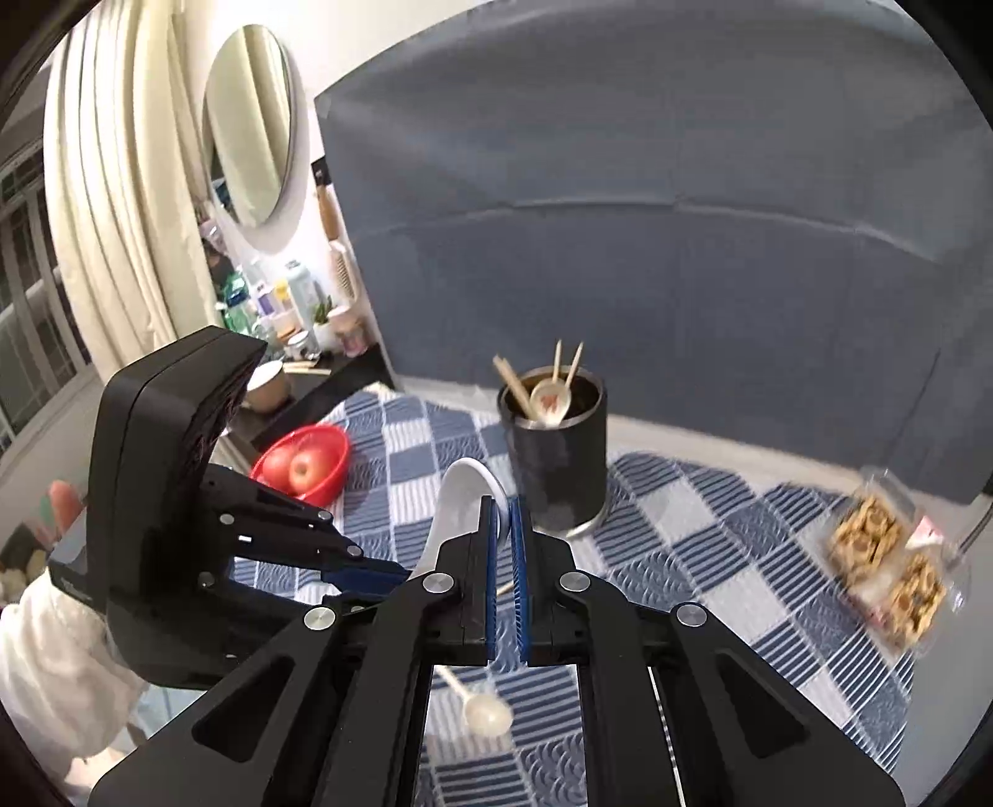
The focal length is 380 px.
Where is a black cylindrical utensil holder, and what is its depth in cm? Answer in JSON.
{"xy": [560, 466], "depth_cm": 34.6}
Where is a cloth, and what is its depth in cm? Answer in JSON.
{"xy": [718, 539], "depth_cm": 35.7}
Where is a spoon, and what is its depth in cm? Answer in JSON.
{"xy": [488, 716], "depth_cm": 25.6}
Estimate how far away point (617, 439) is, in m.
0.53
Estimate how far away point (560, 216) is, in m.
0.41
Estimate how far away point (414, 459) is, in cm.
56.6
